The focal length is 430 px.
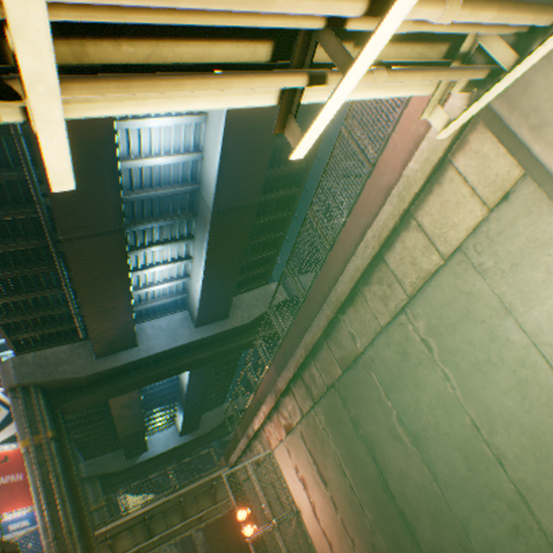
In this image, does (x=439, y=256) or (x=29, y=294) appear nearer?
(x=439, y=256)

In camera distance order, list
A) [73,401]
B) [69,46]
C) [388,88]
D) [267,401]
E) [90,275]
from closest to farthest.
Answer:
[69,46]
[388,88]
[267,401]
[90,275]
[73,401]

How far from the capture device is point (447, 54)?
14.6ft

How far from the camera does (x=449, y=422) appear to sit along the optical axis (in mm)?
7484

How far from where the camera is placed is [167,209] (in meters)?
19.4

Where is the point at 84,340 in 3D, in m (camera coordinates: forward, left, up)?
(24.91, 10.27, -3.55)

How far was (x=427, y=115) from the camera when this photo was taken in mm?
4719

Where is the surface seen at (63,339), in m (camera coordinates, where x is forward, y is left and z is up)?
(24.67, 11.27, -3.43)

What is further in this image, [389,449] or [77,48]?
[389,449]

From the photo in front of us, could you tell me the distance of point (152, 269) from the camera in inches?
867

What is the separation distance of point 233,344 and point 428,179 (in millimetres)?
22943

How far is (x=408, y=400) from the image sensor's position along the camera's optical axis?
8.46 meters

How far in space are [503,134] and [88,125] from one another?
11361 mm

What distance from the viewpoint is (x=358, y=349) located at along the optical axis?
31.5ft

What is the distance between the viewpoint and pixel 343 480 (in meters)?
12.2

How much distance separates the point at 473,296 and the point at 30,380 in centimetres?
2333

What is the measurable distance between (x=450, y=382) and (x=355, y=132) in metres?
4.96

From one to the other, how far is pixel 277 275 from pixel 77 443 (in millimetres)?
23586

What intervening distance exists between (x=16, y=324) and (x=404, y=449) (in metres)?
20.1

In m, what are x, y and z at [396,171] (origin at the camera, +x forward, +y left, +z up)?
(7.39, -2.11, 1.82)

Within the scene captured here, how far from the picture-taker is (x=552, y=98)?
385cm

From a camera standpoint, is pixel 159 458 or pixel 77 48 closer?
pixel 77 48

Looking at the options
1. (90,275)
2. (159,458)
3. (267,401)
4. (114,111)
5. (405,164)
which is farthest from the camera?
(159,458)
